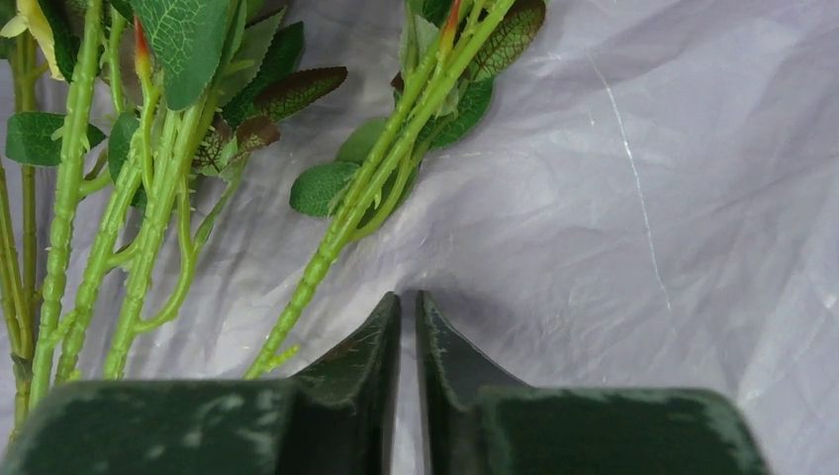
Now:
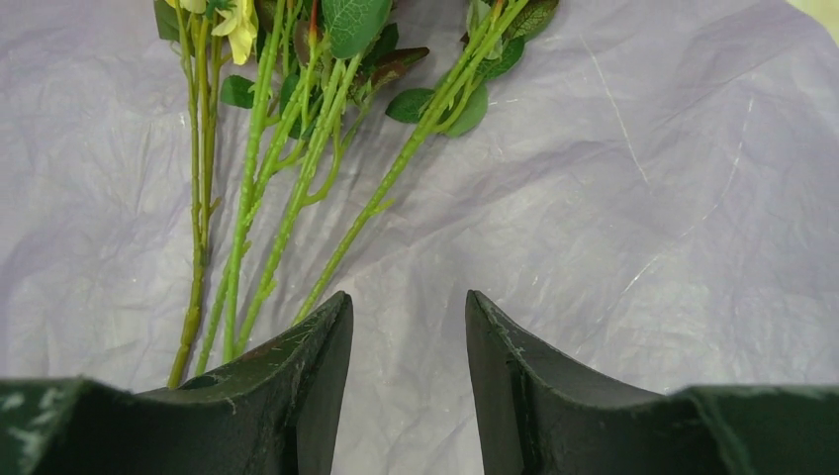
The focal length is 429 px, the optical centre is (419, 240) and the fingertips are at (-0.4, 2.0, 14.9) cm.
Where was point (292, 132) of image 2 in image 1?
[136, 201]
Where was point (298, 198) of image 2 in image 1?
[128, 322]
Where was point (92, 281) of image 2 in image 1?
out of view
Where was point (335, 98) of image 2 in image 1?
[167, 176]
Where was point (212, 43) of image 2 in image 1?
[19, 42]
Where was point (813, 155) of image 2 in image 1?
out of view
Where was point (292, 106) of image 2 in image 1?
[130, 167]
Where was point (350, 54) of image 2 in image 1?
[182, 106]
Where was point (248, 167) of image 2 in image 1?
[57, 264]
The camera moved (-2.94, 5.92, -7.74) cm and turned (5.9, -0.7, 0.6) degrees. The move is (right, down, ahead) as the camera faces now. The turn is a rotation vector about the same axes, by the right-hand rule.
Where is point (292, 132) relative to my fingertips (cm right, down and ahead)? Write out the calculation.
In image 1: (136, 201)
Lens distortion: small
Without the rotation = (136, 201) rotated by (-5.9, 0.7, -0.6) degrees = (144, 248)
Parallax in x = 144 - 292 = -148 px
Pixels from centre = 144 - 419 = -275 px
Depth = (focal length * move right - pixels from centre * move ahead) / parallax = (429 * (-2.94) - (-275) * (-7.74)) / (-148) = (-1261.26 - 2128.5) / (-148) = -3389.76 / (-148) = 22.9 cm
Right of the camera = (x - centre x) * depth / focal length = (292 - 419) * 22.9 / 429 = -6.8 cm
Down from the camera = (y - centre y) * depth / focal length = (132 - 240) * 22.9 / 429 = -5.8 cm
Offset = (right, down, depth) - fingertips = (-6.8, -5.8, 22.9) - (-0.4, 2.0, 14.9) = (-6.4, -7.8, 8.0) cm
Between the fingers? no
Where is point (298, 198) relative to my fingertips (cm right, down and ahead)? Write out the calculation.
In image 1: (128, 322)
Lens distortion: small
Without the rotation = (128, 322) rotated by (-5.9, 0.7, -0.6) degrees = (129, 371)
Parallax in y = 371 - 198 = 173 px
Pixels from centre = 371 - 240 = 131 px
Depth = (focal length * move down - pixels from centre * move ahead) / parallax = (429 * 5.92 - 131 * (-7.74)) / 173 = (2539.68 - (-1013.94)) / 173 = 3553.62 / 173 = 20.5 cm
Right of the camera = (x - centre x) * depth / focal length = (298 - 419) * 20.5 / 429 = -5.8 cm
Down from the camera = (y - centre y) * depth / focal length = (198 - 240) * 20.5 / 429 = -2.0 cm
Offset = (right, down, depth) - fingertips = (-5.8, -2.0, 20.5) - (-0.4, 2.0, 14.9) = (-5.4, -4.0, 5.6) cm
Between the fingers? no
